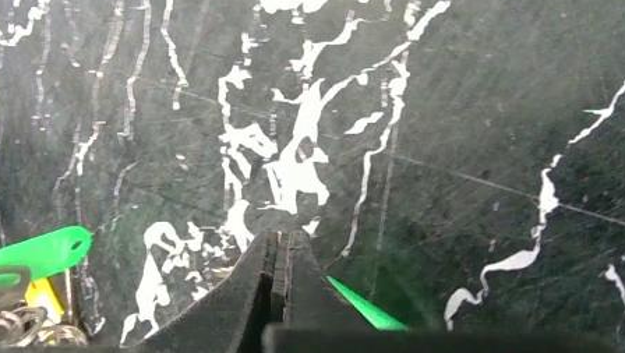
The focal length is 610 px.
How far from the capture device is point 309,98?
16.7 cm

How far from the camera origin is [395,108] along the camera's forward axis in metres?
0.149

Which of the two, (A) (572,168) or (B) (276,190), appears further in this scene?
(B) (276,190)

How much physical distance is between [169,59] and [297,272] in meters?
0.117

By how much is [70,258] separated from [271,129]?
116mm

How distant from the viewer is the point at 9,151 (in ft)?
0.988

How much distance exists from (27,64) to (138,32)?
9.0 centimetres

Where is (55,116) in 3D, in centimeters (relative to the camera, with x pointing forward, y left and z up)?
(26.4, 11.3, 2.6)

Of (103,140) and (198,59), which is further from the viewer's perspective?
(103,140)

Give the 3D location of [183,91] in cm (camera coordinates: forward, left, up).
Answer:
(20.2, 4.3, 2.8)

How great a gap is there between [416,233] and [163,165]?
0.341 feet

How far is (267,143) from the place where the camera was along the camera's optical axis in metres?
0.181

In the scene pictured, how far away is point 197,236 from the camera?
213mm

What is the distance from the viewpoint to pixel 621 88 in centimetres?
11.5

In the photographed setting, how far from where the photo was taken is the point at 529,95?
127mm

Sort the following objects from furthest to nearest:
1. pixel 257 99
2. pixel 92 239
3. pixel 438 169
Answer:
pixel 92 239, pixel 257 99, pixel 438 169

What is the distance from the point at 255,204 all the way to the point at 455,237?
6.8 cm

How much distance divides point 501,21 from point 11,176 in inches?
10.40

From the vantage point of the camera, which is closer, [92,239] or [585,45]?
[585,45]

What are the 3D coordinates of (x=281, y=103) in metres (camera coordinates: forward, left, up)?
(0.174, 0.009, 0.021)

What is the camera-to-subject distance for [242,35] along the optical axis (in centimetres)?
17.9

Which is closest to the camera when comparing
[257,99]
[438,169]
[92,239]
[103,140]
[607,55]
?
[607,55]

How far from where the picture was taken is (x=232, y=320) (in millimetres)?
88
